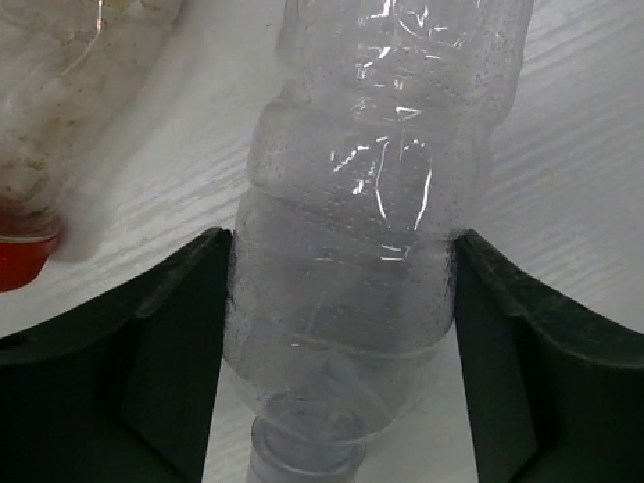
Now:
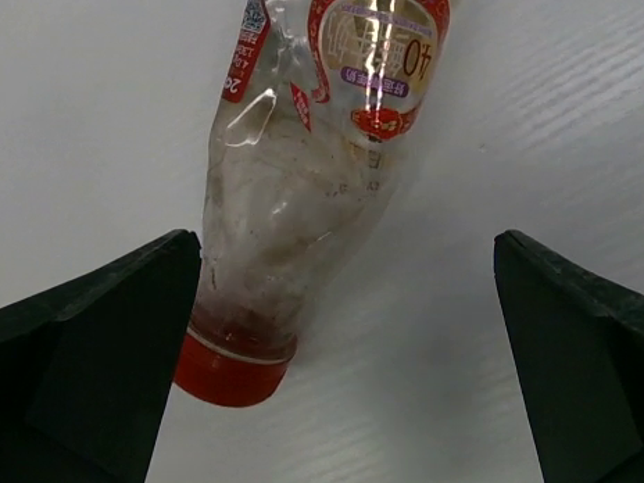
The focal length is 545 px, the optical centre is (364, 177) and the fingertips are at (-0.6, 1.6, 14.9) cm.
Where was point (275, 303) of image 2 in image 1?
[7, 169]
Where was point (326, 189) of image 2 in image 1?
[62, 39]
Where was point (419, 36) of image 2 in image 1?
out of view
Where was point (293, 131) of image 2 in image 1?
out of view
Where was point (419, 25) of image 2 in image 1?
out of view
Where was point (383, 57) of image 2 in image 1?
out of view
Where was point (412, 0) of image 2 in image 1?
out of view
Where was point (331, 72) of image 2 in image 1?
out of view
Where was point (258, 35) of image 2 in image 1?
out of view
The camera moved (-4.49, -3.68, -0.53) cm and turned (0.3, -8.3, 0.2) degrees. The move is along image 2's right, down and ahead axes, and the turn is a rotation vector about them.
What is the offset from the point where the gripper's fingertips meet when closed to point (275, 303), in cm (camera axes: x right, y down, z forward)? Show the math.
In image 1: (7, 169)
Lens distortion: small
Corrected for the turn = (7, 169) rotated by (-0.3, 8.3, -0.2) degrees = (111, 173)
Shift in x = 111 - 275 = -164 px
Pixels from centre = 111 - 364 = -253 px
Depth = (focal length * move right - pixels from centre * move ahead) / shift = (545 * (-4.49) - (-253) * (-0.53)) / (-164) = (-2447.05 - 134.09) / (-164) = -2581.14 / (-164) = 15.7 cm
Right of the camera = (x - centre x) * depth / focal length = (275 - 364) * 15.7 / 545 = -2.6 cm
Down from the camera = (y - centre y) * depth / focal length = (303 - 177) * 15.7 / 545 = 3.6 cm
From the fingertips = (right, down, depth) - fingertips = (-2.6, 3.6, 15.7) - (-0.6, 1.6, 14.9) = (-2.0, 2.0, 0.8) cm
If I closed now, would that point be between the fingertips? no
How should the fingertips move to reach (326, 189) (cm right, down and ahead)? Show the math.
In image 1: (62, 39)
Lens distortion: small
Corrected for the turn = (62, 39) rotated by (-0.3, 8.3, -0.2) degrees = (158, 52)
Shift in x = 158 - 326 = -168 px
Pixels from centre = 158 - 364 = -206 px
Depth = (focal length * move right - pixels from centre * move ahead) / shift = (545 * (-4.49) - (-206) * (-0.53)) / (-168) = (-2447.05 - 109.18) / (-168) = -2556.23 / (-168) = 15.2 cm
Right of the camera = (x - centre x) * depth / focal length = (326 - 364) * 15.2 / 545 = -1.1 cm
Down from the camera = (y - centre y) * depth / focal length = (189 - 177) * 15.2 / 545 = 0.3 cm
From the fingertips = (right, down, depth) - fingertips = (-1.1, 0.3, 15.2) - (-0.6, 1.6, 14.9) = (-0.5, -1.3, 0.3) cm
If I closed now, would that point be between the fingertips? maybe
